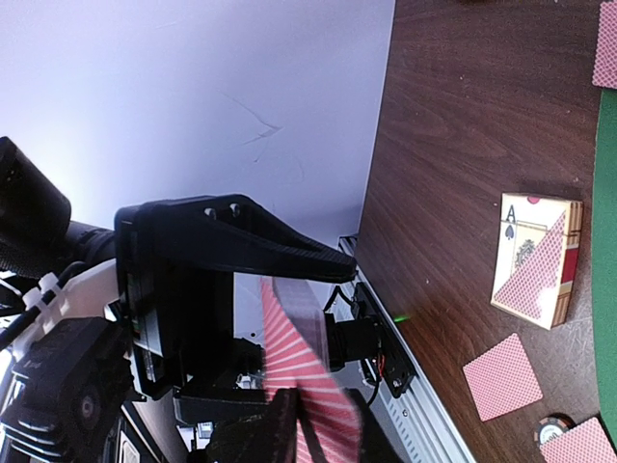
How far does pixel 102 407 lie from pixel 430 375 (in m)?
0.363

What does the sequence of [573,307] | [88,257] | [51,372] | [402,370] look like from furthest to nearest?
[402,370]
[573,307]
[88,257]
[51,372]

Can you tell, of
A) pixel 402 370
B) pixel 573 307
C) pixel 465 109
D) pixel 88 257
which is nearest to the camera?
pixel 88 257

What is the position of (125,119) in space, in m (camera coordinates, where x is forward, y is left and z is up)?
(0.437, 0.295, 0.173)

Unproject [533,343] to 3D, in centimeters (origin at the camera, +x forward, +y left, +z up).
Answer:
(21.2, -17.8, -9.2)

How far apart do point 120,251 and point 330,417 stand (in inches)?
4.38

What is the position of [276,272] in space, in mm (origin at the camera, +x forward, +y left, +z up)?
(121, 14, -16)

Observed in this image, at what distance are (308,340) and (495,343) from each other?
0.245 m

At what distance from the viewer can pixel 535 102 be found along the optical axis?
0.665ft

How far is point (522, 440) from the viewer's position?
0.204 meters

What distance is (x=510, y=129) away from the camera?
0.763 ft

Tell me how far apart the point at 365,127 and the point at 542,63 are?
34.2 cm

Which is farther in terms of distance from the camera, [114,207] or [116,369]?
[114,207]

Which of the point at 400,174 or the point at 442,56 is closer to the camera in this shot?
the point at 442,56

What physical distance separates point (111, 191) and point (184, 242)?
48.5cm

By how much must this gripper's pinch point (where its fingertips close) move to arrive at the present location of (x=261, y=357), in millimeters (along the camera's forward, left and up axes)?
(83, 31, -18)

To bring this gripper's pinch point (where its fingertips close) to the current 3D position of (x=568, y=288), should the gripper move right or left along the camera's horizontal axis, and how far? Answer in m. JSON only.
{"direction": "right", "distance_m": 0.177}

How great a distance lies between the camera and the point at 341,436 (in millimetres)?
70

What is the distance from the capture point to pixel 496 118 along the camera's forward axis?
24.6 cm

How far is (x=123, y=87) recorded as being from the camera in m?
0.408

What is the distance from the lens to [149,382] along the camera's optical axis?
14.4 centimetres

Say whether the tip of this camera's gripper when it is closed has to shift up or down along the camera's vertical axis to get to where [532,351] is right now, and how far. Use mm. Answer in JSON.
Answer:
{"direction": "down", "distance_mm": 45}

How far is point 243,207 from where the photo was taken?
0.156 metres

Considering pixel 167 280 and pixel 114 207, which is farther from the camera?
pixel 114 207

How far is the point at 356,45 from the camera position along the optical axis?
441 mm

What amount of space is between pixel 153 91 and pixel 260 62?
0.552 ft

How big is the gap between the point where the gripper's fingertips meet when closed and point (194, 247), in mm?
74
